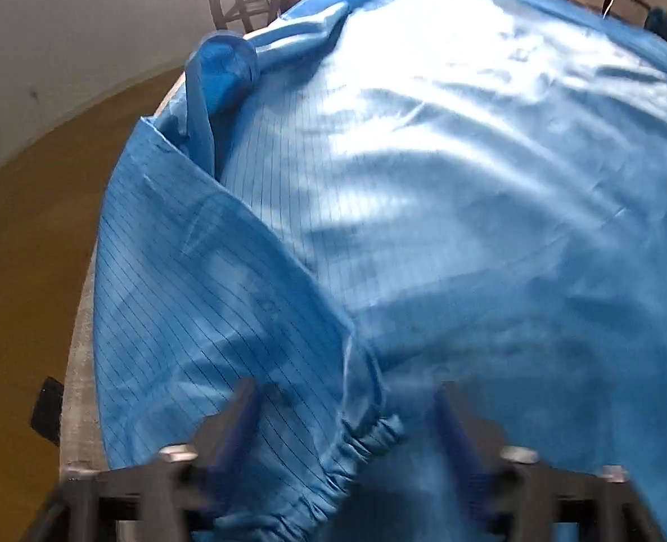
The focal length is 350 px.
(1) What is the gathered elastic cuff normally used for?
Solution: Keeping an opening snug
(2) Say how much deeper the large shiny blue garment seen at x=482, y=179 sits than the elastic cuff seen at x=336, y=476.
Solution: 0.062 m
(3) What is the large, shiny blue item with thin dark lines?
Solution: It is a garment made of thin, striped blue fabric.
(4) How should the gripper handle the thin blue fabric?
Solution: It should pinch the fabric gently and lift it slowly to avoid snagging or tearing it.
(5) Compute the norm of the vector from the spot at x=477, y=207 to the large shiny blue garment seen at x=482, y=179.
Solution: 0.021 m
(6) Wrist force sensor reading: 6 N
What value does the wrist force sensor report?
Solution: The wrist force sensor reports 6 N.
